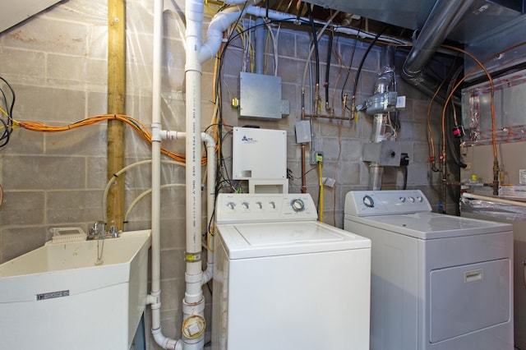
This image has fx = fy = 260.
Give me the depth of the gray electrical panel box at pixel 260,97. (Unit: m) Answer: That's 1.42 m.
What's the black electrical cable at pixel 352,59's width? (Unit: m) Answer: I'd say 0.02 m.
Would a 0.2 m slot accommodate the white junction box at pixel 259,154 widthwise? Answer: no
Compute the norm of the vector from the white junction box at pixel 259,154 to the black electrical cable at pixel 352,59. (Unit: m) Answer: About 0.88 m, straight-line.
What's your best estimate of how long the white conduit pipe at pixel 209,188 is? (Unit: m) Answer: About 0.73 m, I think.
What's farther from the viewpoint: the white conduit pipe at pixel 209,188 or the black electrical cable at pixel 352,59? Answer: The black electrical cable, I'd say.
